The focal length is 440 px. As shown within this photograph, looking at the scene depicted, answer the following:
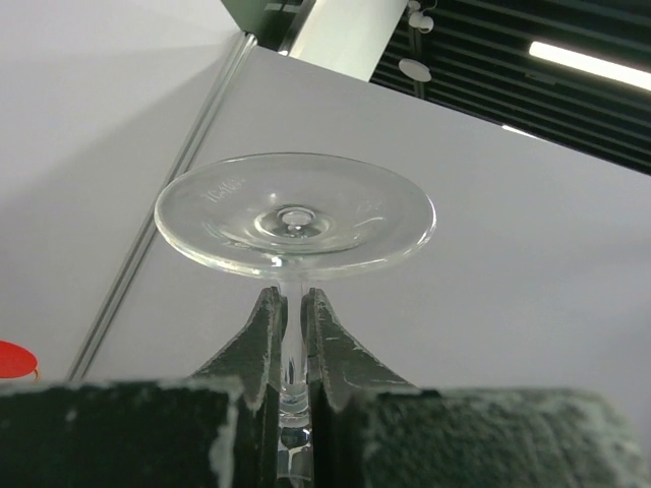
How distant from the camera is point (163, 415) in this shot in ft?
0.11

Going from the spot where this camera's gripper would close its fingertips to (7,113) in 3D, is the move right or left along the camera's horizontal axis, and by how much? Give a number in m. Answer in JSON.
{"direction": "left", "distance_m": 0.448}

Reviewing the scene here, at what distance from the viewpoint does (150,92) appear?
0.82 m

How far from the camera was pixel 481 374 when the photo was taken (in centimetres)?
77.5

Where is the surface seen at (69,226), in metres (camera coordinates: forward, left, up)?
(0.780, 0.469, 0.033)

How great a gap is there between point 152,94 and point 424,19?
196.8 cm

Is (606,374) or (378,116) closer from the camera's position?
(606,374)

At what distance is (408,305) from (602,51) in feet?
7.00

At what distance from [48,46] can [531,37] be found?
2.39m

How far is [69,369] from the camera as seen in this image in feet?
3.05

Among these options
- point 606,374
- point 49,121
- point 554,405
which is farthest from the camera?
point 606,374

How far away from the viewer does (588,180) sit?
79.2 centimetres

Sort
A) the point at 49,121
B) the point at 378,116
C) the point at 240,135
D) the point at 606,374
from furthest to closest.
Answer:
the point at 240,135
the point at 378,116
the point at 606,374
the point at 49,121

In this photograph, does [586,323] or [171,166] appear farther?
[171,166]

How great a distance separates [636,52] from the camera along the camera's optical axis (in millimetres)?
2123

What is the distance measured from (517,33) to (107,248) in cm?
232.2

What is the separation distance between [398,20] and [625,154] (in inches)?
71.45

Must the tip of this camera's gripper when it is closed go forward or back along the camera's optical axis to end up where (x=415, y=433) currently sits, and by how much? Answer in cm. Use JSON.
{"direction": "back", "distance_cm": 11.7}

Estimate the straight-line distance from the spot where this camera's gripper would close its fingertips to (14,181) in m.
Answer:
0.70

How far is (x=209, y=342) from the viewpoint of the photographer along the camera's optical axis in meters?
0.90

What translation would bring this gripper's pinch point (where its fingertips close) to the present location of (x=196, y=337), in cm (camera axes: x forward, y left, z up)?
(75.3, 26.1, -17.4)

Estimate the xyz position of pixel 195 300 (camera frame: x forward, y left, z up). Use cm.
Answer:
(91.8, 27.6, -11.9)

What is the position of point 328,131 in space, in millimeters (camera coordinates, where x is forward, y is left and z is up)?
(917, -4, 234)

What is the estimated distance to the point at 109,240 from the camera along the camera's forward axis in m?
0.89

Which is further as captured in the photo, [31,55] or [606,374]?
[606,374]

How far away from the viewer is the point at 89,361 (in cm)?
94.0

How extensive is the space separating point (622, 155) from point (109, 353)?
3.29 m
